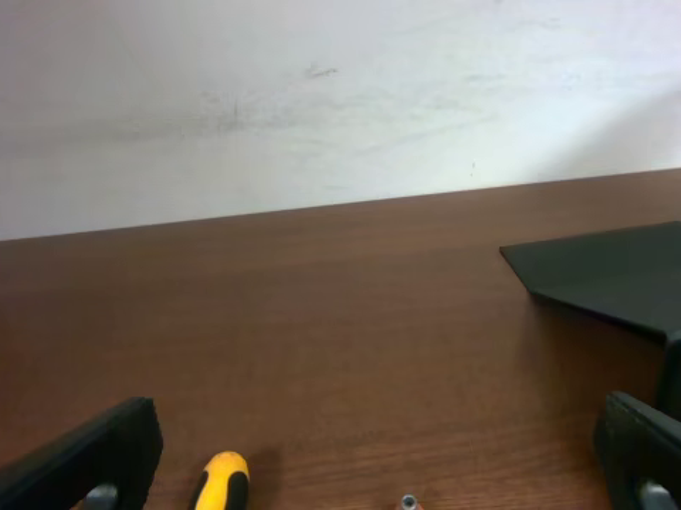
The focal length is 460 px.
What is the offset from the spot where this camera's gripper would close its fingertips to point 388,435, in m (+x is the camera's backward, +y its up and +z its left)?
(-0.199, -0.082, -0.023)

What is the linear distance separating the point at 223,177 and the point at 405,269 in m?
0.30

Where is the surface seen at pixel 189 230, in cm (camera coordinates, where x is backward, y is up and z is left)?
(-62.7, 3.3, 19.8)

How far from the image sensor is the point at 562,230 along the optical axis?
0.50 m

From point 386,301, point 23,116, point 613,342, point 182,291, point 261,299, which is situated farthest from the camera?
point 23,116

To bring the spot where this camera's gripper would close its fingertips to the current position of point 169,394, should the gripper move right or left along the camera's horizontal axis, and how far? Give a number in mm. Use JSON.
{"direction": "left", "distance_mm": 135}

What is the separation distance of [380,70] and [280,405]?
1.353 feet

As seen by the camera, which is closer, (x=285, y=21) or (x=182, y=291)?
(x=182, y=291)

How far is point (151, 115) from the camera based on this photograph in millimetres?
587

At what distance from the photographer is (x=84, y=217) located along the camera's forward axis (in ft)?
2.15

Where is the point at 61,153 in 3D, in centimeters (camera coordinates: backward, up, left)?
(-61.2, 12.9, 35.1)

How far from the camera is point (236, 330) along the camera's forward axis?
0.41 metres

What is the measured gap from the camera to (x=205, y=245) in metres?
0.58

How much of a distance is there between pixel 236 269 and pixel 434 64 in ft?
1.11

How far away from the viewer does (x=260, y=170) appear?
0.62m

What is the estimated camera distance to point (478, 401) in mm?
306

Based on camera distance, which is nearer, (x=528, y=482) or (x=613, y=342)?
(x=528, y=482)

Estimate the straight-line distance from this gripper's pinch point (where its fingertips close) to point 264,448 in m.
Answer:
0.23

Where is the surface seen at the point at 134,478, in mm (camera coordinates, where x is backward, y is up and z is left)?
(-90, -42, 39)

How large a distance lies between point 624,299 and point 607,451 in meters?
0.30

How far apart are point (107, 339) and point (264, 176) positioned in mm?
286

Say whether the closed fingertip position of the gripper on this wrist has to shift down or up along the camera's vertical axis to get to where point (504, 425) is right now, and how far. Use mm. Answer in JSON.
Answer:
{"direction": "down", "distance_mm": 76}

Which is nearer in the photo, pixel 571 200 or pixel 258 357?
pixel 258 357

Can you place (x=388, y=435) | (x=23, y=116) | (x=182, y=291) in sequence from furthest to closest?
(x=23, y=116), (x=182, y=291), (x=388, y=435)

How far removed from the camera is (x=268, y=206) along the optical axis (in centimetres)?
64.6

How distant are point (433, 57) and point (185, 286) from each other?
0.39 meters

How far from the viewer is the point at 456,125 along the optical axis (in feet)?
1.93
